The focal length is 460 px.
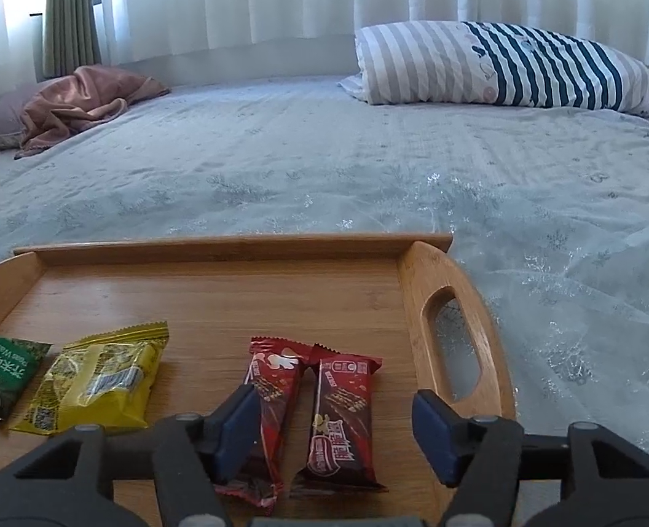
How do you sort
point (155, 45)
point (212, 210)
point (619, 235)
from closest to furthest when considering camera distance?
point (619, 235), point (212, 210), point (155, 45)

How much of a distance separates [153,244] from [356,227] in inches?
6.58

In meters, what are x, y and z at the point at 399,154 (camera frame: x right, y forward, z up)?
(0.105, 0.627, 0.154)

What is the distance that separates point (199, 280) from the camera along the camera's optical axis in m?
0.32

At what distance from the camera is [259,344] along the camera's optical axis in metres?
0.23

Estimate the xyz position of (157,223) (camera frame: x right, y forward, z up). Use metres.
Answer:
(-0.159, 0.418, 0.039)

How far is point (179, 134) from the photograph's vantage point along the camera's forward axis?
2.694 ft

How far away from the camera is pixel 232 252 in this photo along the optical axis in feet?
1.10

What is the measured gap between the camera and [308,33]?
141.2 centimetres

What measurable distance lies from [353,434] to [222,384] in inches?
3.26

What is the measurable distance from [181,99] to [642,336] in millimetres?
1303

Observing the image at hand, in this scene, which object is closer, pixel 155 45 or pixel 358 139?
pixel 358 139

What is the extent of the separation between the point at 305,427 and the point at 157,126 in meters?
0.89

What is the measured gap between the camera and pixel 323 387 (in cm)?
20.1

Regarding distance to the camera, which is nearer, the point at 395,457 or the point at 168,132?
the point at 395,457

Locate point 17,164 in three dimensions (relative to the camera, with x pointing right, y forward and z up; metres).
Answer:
(-0.647, 0.793, 0.216)

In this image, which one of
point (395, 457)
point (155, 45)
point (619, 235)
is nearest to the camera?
point (395, 457)

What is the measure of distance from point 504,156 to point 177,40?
1327 mm

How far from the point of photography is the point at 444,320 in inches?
10.08

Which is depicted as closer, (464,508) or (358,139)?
(464,508)

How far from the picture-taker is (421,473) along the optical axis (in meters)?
0.17

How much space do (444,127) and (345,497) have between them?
0.72 metres

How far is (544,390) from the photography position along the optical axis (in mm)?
202
